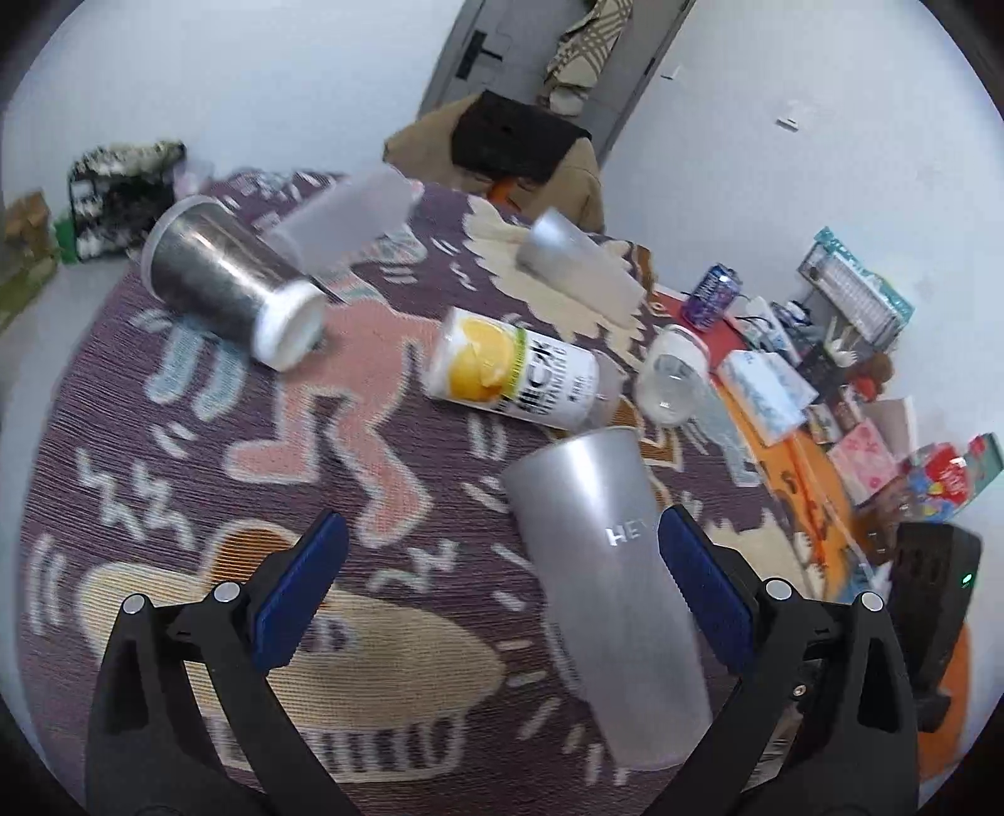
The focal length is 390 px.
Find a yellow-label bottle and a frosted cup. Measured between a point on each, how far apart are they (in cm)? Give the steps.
Yellow-label bottle: pixel (515, 371), depth ≈ 24.3 cm
Frosted cup: pixel (346, 220), depth ≈ 31.7 cm
Difference across the image ≈ 21.9 cm
Depth difference = 31.7 − 24.3 = 7.4 cm
Distance = √(difference across the image² + depth difference²) = √(21.9² + 7.4²) = 23.1 cm
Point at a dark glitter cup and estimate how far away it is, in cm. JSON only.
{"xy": [226, 283], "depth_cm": 18.8}
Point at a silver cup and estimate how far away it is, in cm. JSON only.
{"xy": [578, 264], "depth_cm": 42.5}
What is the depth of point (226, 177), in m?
0.311
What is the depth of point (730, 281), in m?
0.515
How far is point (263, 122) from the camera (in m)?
1.046
